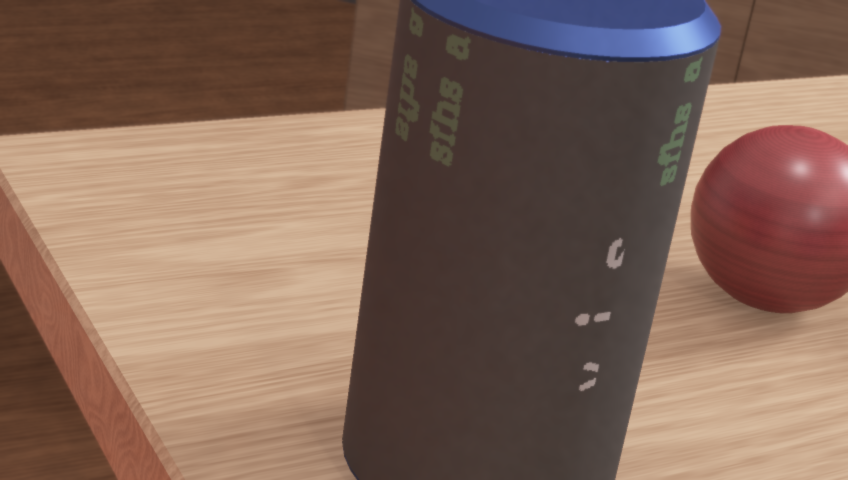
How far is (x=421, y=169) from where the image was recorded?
0.29 meters

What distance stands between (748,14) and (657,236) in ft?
3.75

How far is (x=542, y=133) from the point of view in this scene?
0.28m

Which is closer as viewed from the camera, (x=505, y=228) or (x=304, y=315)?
(x=505, y=228)

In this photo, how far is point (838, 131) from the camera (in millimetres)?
598

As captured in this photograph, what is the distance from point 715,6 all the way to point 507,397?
3.775 ft

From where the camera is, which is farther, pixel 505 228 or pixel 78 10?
pixel 78 10

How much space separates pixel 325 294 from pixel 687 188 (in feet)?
0.54

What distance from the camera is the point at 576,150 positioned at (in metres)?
0.28

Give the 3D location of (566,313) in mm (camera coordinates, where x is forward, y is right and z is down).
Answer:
(296, 29, 15)

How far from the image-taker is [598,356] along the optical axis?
1.000 feet

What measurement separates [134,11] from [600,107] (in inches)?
120.33

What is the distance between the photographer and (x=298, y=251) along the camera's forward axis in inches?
17.30

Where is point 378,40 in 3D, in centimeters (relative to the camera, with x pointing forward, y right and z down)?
(148.6, -4.7, -20.4)

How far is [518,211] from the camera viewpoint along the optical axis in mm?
285

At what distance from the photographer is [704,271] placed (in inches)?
18.29

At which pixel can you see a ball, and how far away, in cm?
(775,219), 41.2 cm

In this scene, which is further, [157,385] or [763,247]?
[763,247]
